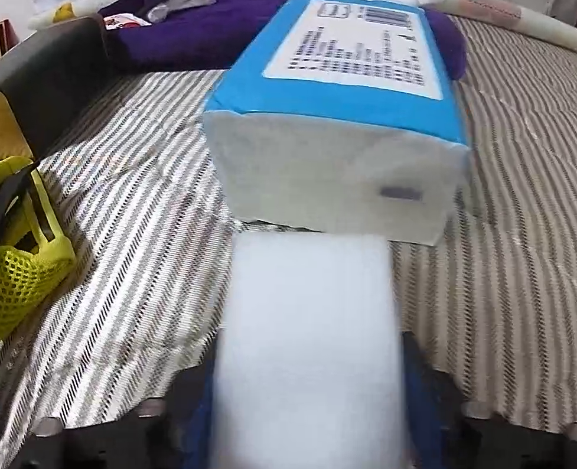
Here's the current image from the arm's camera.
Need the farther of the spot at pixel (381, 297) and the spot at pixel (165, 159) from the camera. the spot at pixel (165, 159)
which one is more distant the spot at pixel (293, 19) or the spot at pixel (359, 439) the spot at pixel (293, 19)
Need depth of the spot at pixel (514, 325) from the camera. 12.2 centimetres
